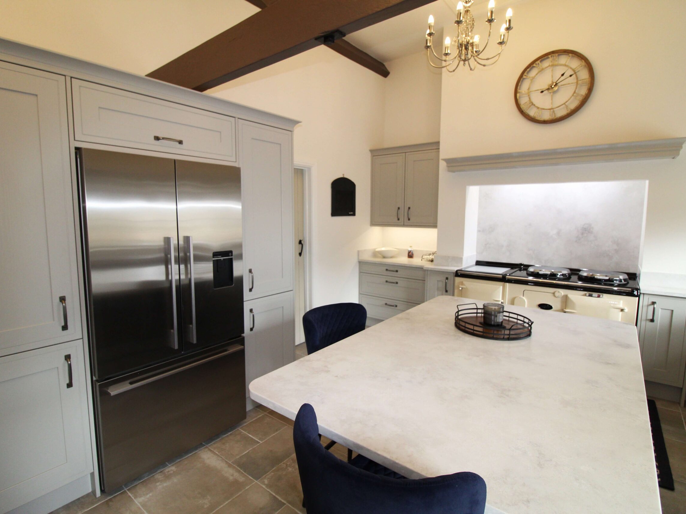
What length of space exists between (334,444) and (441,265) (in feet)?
8.32

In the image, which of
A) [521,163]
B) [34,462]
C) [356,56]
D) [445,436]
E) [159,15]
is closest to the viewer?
[445,436]

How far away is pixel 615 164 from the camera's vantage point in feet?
10.6

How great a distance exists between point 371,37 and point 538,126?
221 centimetres

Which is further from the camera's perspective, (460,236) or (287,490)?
(460,236)

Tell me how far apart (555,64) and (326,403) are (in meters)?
3.85

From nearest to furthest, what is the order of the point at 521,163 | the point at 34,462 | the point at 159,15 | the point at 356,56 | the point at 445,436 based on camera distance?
the point at 445,436, the point at 34,462, the point at 159,15, the point at 521,163, the point at 356,56

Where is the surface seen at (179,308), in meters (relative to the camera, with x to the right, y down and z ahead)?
(-1.00, 0.32, 2.12)

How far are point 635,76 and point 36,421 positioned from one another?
16.0 feet

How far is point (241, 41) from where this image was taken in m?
2.01

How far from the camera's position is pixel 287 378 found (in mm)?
1320

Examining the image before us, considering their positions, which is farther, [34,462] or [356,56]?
[356,56]

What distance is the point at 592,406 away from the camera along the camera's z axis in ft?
3.79

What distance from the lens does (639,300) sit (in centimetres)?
301

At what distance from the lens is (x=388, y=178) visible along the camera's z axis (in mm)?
4833

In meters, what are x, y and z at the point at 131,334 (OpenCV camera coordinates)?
(-1.18, 0.43, 1.92)

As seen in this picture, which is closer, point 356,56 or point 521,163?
point 521,163

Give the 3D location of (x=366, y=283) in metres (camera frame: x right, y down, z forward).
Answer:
(0.31, 0.37, 4.87)

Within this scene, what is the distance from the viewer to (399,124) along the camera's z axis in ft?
16.5

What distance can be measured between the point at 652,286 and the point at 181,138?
3.90 metres

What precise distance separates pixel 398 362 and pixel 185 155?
5.82ft

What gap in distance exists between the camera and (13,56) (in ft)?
5.01

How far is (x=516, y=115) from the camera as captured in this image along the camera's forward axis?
3.67m
